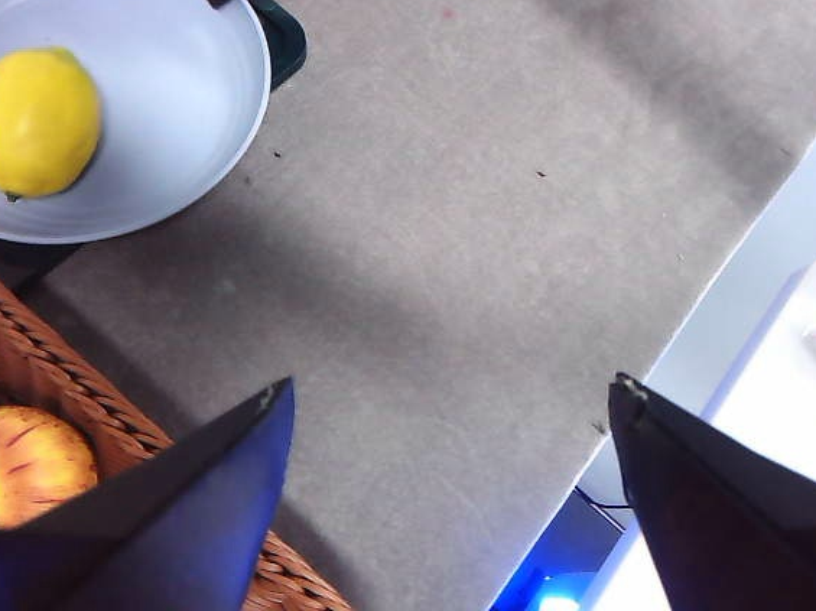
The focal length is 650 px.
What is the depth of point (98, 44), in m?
0.40
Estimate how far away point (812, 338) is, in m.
0.41
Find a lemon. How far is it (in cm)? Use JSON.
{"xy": [38, 120], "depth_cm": 32.9}
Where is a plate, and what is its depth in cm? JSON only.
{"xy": [156, 91], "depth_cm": 39.8}
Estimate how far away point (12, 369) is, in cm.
30.0
